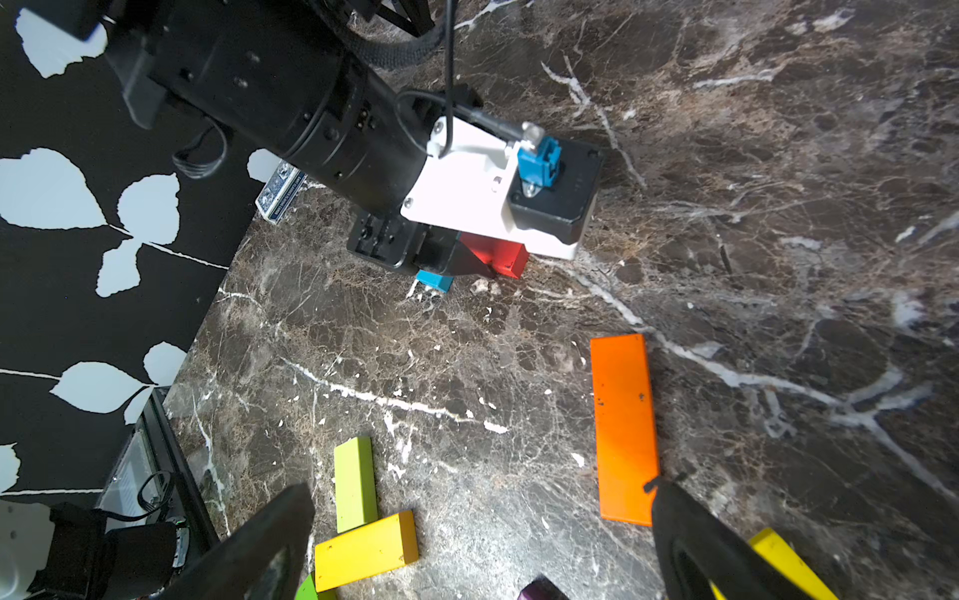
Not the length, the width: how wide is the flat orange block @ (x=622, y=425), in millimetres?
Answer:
29 millimetres
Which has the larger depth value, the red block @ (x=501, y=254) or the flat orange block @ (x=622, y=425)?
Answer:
the red block
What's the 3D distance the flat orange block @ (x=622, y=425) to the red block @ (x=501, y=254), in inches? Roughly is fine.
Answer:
5 inches
